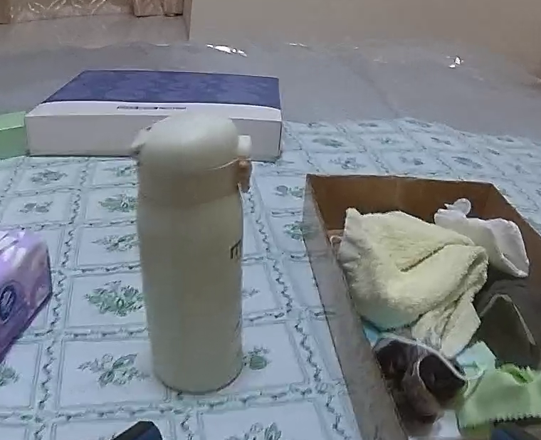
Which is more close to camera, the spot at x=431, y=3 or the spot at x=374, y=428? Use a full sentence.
Depth-wise, of the spot at x=431, y=3 and the spot at x=374, y=428, the nearer is the spot at x=374, y=428.

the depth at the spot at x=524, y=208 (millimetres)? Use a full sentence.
The camera depth at the spot at x=524, y=208 is 666 millimeters.

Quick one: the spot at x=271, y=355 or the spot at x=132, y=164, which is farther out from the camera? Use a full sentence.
Between the spot at x=132, y=164 and the spot at x=271, y=355, the greater distance from the camera belongs to the spot at x=132, y=164.

